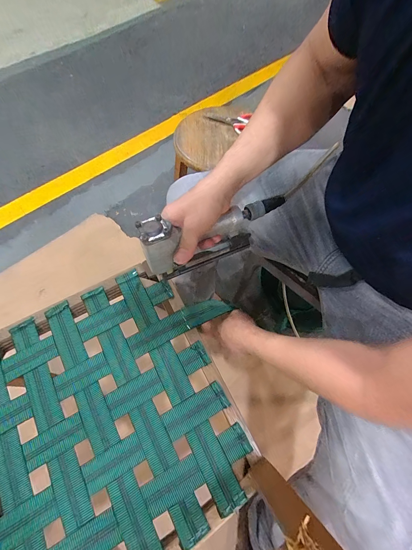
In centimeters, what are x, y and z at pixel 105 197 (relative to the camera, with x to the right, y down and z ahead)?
(-44.6, -34.4, 119.1)

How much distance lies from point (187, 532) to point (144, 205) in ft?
3.563

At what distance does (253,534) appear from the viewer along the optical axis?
2.085ft

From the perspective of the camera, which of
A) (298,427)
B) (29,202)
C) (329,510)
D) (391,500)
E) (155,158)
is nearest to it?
(391,500)

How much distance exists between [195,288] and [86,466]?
18.69 inches

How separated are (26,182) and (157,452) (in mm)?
1346

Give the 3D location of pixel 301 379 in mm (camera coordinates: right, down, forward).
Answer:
(136, 149, 380)

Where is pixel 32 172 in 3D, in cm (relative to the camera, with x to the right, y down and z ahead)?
(-82.2, -48.7, 126.9)

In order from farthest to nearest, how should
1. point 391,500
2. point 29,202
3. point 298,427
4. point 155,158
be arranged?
point 155,158 → point 29,202 → point 298,427 → point 391,500

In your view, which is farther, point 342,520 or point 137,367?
point 137,367

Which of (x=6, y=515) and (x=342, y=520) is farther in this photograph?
(x=6, y=515)

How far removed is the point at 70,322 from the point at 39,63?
1856mm

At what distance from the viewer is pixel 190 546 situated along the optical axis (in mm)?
380

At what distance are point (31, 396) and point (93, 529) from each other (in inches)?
8.80

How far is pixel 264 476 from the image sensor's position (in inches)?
14.38

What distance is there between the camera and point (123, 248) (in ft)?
3.655

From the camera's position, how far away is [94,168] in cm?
128.3

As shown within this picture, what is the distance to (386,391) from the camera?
0.885 feet

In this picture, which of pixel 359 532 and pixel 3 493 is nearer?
pixel 359 532

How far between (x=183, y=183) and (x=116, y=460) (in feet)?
1.717

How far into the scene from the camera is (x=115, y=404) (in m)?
0.459

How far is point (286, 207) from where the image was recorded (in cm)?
48.5

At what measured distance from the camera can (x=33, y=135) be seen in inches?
53.04
